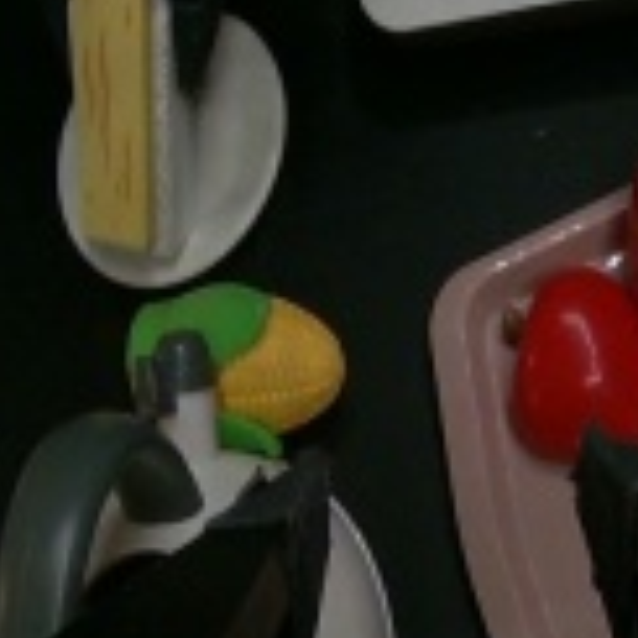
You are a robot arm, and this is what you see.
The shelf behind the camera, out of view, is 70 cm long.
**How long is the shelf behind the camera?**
70 cm

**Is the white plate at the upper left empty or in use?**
In use, with something on it

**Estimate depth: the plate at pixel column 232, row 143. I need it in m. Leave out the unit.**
0.374

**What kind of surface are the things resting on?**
A dark, nearly black surface

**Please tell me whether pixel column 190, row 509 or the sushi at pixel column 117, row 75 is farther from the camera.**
sushi at pixel column 117, row 75

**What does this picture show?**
A dark surface holds a yellow and white block on a white plate, a toy ear of corn, a pale object with a grey handle, and a pink tray with a shiny red item, with dark gripper parts at the bottom.

